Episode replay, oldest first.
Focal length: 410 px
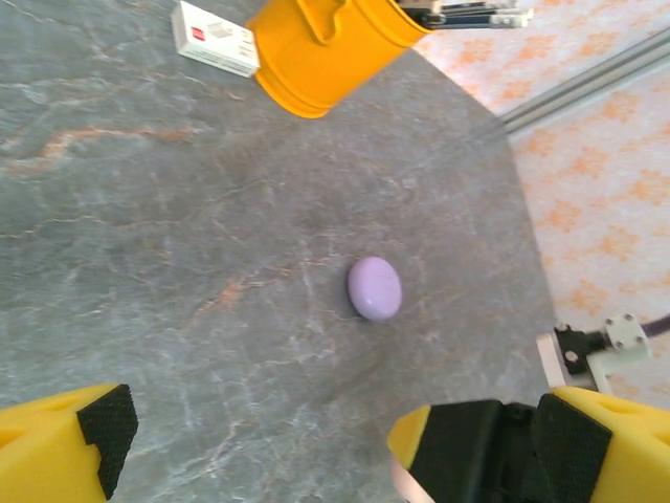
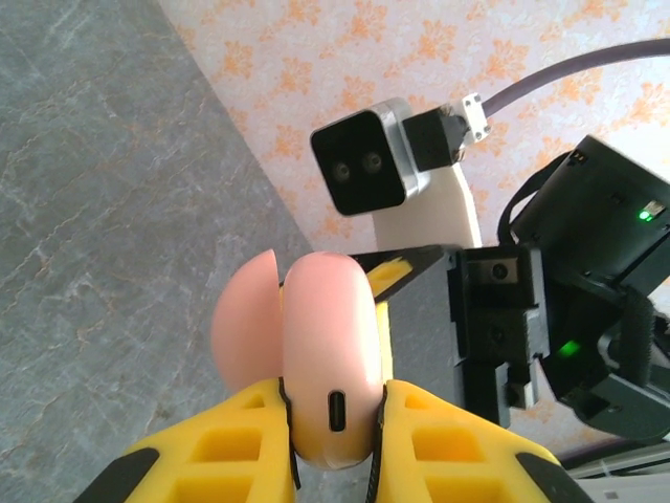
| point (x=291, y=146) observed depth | 62.8 centimeters. |
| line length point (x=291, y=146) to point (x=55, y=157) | 37.3 centimeters. |
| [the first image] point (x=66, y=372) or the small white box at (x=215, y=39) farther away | The small white box at (x=215, y=39). |
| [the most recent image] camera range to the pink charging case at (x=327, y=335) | 8.1 centimeters. |
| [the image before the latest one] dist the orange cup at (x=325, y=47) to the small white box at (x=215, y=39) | 7.3 centimeters. |
